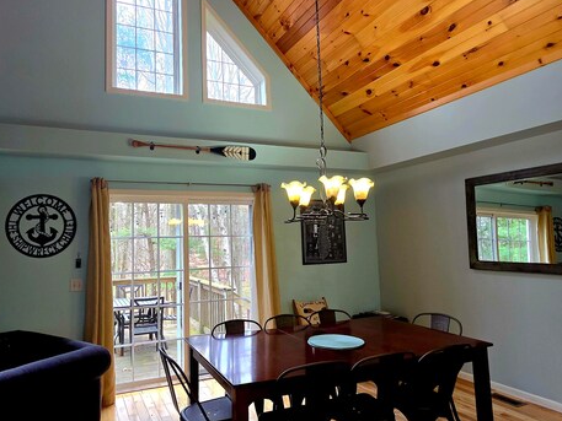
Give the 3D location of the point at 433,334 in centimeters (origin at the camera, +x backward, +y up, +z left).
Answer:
(-325, -100, -120)

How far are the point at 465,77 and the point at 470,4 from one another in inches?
30.4

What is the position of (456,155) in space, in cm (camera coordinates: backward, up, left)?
(-466, 62, -195)

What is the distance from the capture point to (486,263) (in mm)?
4340

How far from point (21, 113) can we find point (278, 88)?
300 cm

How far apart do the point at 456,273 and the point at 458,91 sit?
1988 mm

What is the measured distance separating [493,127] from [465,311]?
201 cm

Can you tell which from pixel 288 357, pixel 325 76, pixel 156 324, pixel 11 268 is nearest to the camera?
pixel 288 357

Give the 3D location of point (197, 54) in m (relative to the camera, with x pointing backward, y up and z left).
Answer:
(-4.56, 1.86, 1.02)

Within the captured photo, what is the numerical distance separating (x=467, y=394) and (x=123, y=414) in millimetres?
3390

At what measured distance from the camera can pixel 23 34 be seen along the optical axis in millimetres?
3646

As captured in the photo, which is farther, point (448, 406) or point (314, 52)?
point (314, 52)

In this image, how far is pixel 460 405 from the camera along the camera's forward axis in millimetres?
3814

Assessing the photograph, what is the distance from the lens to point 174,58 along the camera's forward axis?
4.50 metres

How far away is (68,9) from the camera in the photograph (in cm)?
388

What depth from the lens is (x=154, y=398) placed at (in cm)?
384

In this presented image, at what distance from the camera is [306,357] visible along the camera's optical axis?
2.59 meters

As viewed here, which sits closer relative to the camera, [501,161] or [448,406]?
[448,406]

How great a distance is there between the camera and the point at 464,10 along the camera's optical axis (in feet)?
11.8

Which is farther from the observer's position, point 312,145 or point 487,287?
point 312,145

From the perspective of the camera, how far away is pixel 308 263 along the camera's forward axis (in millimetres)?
5125

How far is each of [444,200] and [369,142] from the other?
122 cm

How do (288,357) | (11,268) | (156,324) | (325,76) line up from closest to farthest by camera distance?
(288,357) → (11,268) → (156,324) → (325,76)
